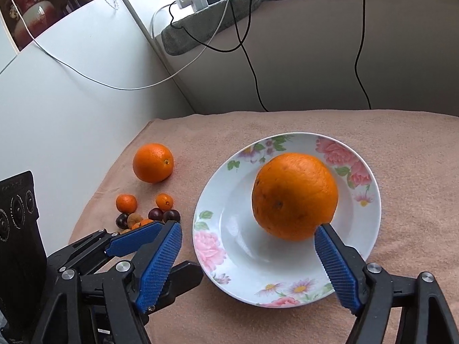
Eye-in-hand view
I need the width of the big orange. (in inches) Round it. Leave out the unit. 3
